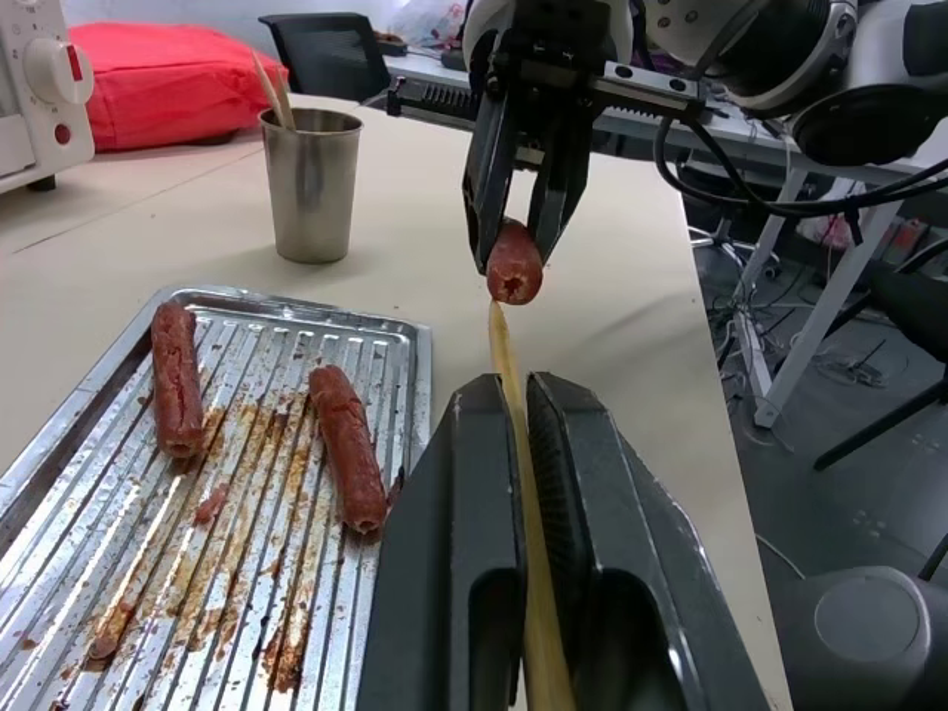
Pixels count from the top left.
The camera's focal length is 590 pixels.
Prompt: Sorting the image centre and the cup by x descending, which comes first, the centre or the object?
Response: the centre

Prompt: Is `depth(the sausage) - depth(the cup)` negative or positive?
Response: negative

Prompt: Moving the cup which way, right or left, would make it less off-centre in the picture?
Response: right

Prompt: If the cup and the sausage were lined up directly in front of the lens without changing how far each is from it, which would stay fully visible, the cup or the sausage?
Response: the sausage

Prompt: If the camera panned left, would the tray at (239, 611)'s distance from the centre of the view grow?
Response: no

